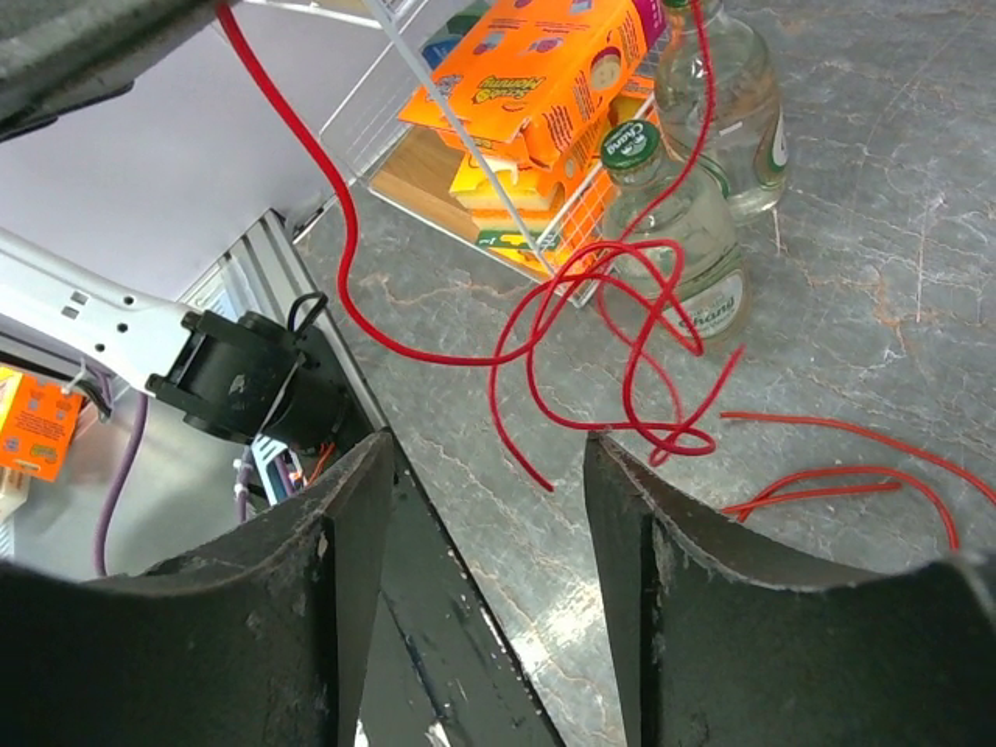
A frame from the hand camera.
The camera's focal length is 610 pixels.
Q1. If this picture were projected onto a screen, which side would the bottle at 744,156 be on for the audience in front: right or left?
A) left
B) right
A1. B

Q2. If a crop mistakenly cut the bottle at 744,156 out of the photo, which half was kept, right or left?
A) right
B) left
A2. B

